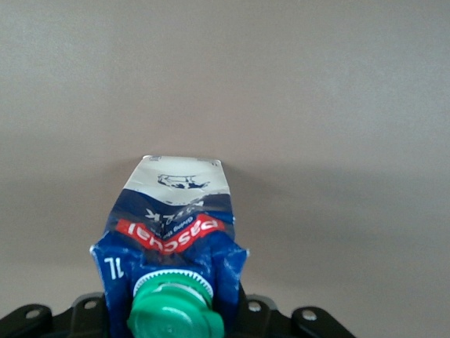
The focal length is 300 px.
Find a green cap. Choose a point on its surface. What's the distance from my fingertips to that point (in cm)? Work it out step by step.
Where the fingertips would meet: pixel (181, 281), depth ≈ 16.4 cm
Green cap: pixel (173, 321), depth ≈ 10.6 cm
Forward = object depth − fingertip depth = 10.6 − 16.4 = -5.8 cm
Right of the fingertips ≈ 0.1 cm
Down from the fingertips ≈ -0.7 cm
Straight-line distance = √(forward² + right² + down²) = √((-5.8)² + 0.1² + (-0.7)²) = 5.8 cm
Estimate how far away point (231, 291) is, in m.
0.12
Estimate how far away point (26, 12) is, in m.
0.27
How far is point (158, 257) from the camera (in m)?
0.12
